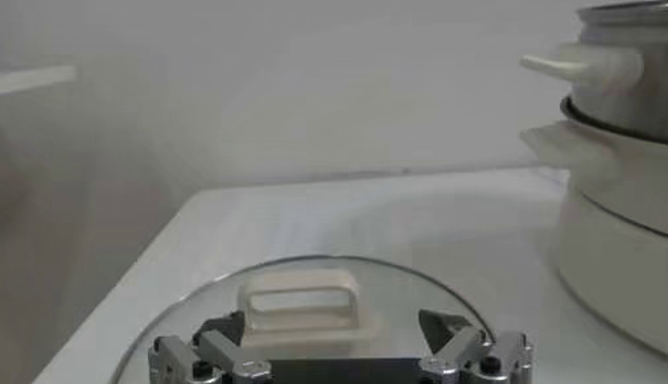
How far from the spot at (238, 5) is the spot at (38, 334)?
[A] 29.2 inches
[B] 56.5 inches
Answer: A
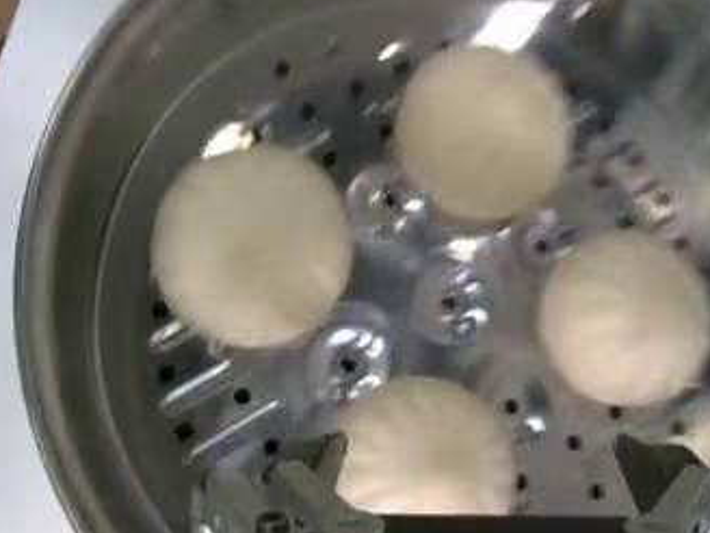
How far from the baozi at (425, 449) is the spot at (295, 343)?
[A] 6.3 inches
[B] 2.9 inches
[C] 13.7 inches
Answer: B
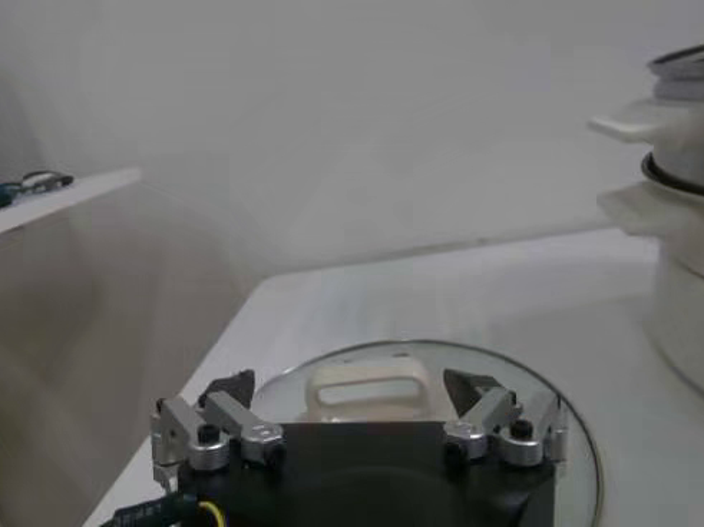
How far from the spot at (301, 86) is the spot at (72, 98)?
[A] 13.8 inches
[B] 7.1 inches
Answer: A
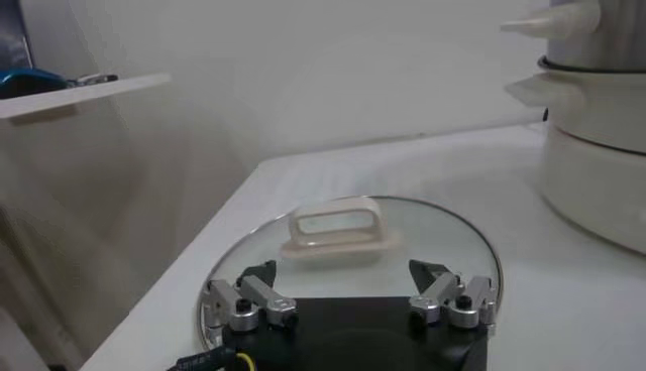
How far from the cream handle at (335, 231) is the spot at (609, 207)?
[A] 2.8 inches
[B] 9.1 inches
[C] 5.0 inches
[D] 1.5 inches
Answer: B
